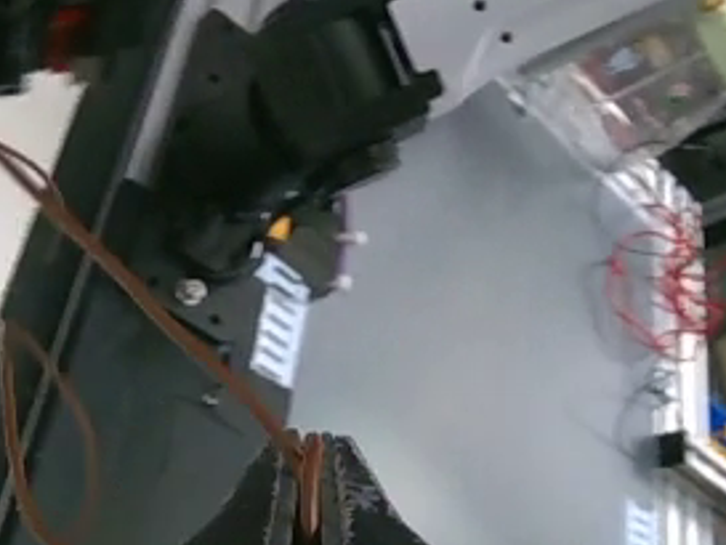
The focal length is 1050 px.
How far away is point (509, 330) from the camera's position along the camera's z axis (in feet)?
2.43

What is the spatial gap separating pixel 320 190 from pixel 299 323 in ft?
0.34

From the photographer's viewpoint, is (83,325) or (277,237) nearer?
(83,325)

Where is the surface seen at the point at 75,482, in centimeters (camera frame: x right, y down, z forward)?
(-12.7, 9.3, 45.2)

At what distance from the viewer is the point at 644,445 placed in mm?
835

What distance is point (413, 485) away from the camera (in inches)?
24.23

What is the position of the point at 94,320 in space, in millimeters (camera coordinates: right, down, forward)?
(-127, 23, 488)

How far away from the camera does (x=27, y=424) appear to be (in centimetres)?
44.7

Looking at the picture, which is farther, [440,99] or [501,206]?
[501,206]

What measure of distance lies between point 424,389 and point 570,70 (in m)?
0.34

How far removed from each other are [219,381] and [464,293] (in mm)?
240

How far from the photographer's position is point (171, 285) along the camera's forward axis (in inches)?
20.56

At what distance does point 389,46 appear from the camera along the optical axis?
18.66 inches

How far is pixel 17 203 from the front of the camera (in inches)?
18.97

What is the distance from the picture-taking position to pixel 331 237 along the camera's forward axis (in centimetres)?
62.8

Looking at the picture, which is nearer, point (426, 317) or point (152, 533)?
point (152, 533)

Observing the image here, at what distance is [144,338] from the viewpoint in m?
0.50

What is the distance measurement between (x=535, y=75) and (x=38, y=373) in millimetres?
530

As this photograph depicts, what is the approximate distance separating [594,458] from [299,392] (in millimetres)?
297

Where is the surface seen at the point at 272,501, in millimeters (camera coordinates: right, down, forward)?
(-10, 25, 111)

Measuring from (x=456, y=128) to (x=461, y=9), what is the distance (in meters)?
0.30

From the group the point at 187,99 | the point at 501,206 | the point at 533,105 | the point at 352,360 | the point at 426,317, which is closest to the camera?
the point at 187,99

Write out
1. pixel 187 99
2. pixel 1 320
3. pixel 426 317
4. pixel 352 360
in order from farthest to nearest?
pixel 426 317, pixel 352 360, pixel 187 99, pixel 1 320
